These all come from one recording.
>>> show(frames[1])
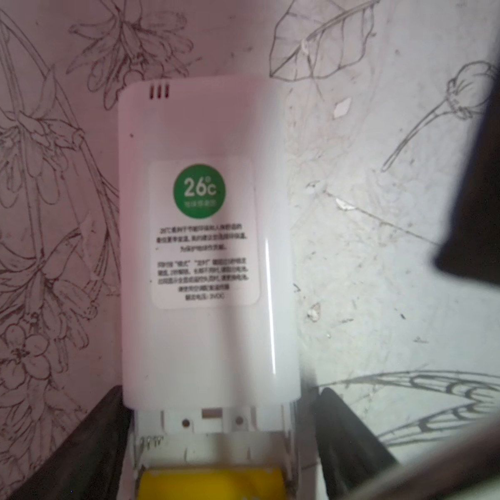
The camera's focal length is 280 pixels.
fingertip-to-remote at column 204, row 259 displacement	left by 0.4 cm; up by 4.6 cm; forward by 1.2 cm
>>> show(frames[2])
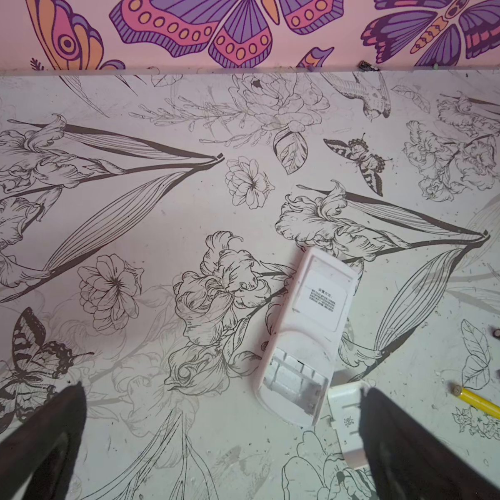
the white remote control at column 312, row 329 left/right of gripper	right
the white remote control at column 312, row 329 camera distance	24.7 cm
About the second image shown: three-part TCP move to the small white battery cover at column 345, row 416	right by 10.8 cm; down by 14.0 cm; forward by 8.9 cm
